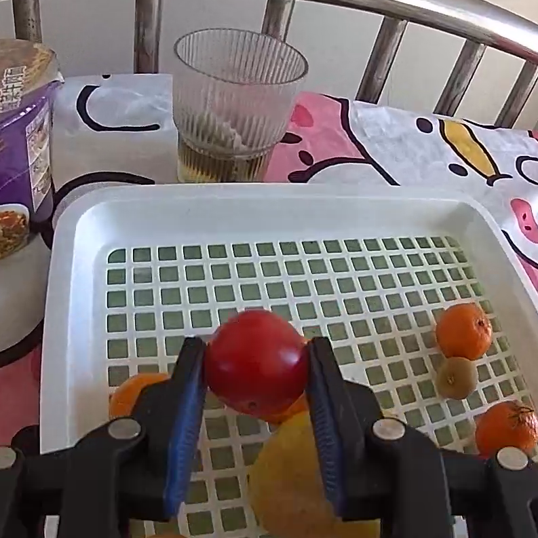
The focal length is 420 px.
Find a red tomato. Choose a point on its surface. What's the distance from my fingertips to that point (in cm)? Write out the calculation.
Where the fingertips would meet: pixel (253, 351), depth ≈ 13.1 cm
Red tomato: pixel (254, 361), depth ≈ 10.5 cm
Ahead = object depth - fingertip depth = 10.5 - 13.1 = -2.6 cm
Right of the fingertips ≈ 0.0 cm
Down from the fingertips ≈ -0.4 cm
Distance = √(ahead² + right² + down²) = √((-2.6)² + 0.0² + (-0.4)²) = 2.6 cm
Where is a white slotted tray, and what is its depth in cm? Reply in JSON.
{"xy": [149, 266], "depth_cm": 24.6}
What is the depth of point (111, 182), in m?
0.299
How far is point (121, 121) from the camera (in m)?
0.346
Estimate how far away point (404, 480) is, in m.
0.061
